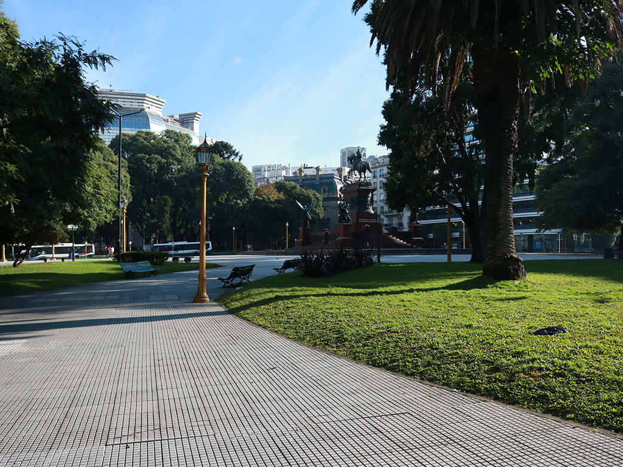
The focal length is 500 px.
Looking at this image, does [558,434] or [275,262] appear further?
[275,262]

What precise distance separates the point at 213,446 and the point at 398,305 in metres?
7.19

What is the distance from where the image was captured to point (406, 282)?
50.9ft

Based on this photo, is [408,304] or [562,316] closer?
[562,316]

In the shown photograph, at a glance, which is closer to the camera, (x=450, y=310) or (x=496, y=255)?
(x=450, y=310)

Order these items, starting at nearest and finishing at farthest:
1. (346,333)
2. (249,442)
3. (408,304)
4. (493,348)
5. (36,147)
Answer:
(249,442), (493,348), (346,333), (408,304), (36,147)

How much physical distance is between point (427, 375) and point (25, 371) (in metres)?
5.06

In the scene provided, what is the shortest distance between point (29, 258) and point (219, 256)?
2133 centimetres

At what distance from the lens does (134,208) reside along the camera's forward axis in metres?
64.8

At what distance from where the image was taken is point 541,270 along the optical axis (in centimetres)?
1955

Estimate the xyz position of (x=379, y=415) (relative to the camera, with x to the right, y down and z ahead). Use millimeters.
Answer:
(621, 1673, 4583)

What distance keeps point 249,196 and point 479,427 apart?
72.1 m

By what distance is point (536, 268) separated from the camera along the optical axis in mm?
20776

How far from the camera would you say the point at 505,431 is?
4157 millimetres

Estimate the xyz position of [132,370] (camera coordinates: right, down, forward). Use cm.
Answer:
(-230, 176, 635)

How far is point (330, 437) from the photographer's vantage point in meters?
4.06

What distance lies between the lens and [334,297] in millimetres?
12529

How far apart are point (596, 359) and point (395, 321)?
3.54 metres

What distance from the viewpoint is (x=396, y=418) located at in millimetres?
4515

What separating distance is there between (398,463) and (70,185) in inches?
484

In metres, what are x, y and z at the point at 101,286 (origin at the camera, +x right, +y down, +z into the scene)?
(-8.34, 2.09, 19.53)

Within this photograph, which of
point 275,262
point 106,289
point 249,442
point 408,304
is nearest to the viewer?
point 249,442

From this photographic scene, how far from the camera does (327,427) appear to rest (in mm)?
4300
